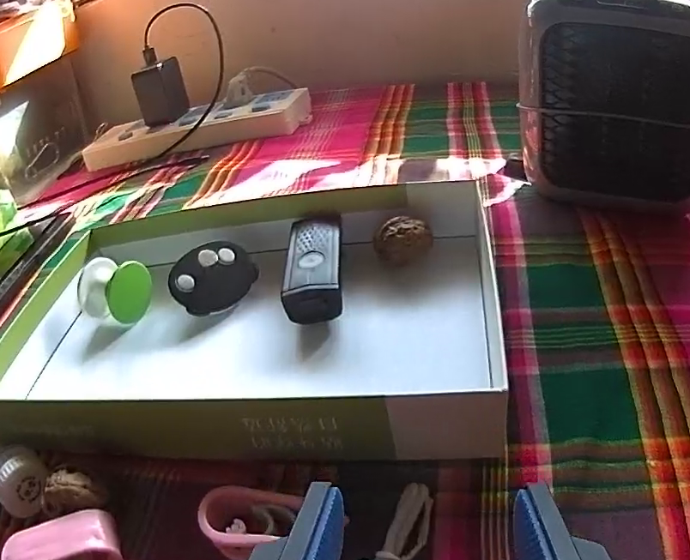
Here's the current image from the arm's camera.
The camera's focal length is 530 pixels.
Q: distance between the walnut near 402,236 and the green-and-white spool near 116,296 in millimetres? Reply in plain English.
The walnut near 402,236 and the green-and-white spool near 116,296 sit about 152mm from each other.
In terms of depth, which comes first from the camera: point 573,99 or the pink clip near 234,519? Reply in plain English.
Comparing how far point 573,99 and the pink clip near 234,519 are from the camera, the nearer is the pink clip near 234,519.
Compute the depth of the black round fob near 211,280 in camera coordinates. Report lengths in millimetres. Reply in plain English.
The range from the camera to the black round fob near 211,280 is 266mm.
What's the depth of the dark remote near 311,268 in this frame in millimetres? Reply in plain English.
The camera depth at the dark remote near 311,268 is 245mm.
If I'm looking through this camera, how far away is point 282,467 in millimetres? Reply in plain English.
Seen from the camera, point 282,467 lies at a depth of 187mm.
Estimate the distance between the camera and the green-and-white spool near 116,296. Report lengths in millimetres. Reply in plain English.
The green-and-white spool near 116,296 is at a depth of 265mm.
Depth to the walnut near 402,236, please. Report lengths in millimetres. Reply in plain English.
The estimated depth of the walnut near 402,236 from the camera is 257mm.
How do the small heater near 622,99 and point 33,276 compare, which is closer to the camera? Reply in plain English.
Of the two, the small heater near 622,99 and point 33,276, the one nearest the camera is the small heater near 622,99.
